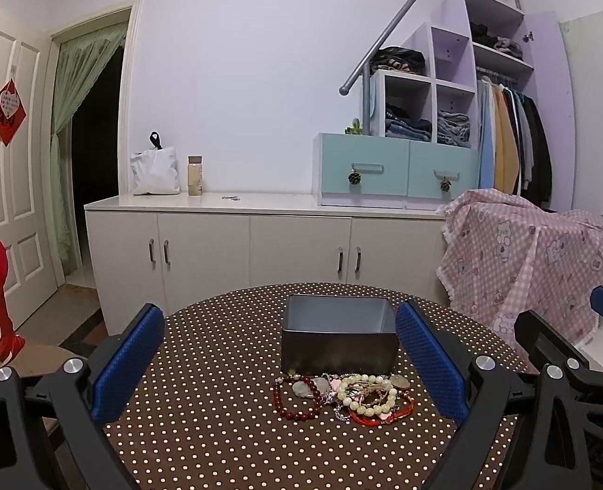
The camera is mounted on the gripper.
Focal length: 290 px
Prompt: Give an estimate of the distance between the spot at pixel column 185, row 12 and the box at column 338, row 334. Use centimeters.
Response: 174.7 centimeters

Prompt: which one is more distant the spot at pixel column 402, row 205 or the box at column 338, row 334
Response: the spot at pixel column 402, row 205

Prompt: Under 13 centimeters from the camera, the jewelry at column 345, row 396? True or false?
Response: false

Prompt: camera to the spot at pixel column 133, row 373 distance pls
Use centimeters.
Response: 7.5 centimeters

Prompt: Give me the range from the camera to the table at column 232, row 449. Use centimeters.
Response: 21.2 centimeters

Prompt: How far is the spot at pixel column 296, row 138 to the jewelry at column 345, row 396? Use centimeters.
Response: 128.9 centimeters

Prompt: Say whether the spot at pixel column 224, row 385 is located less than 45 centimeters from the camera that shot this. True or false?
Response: true

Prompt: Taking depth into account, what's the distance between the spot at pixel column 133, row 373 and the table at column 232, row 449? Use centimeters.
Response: 20.1 centimeters

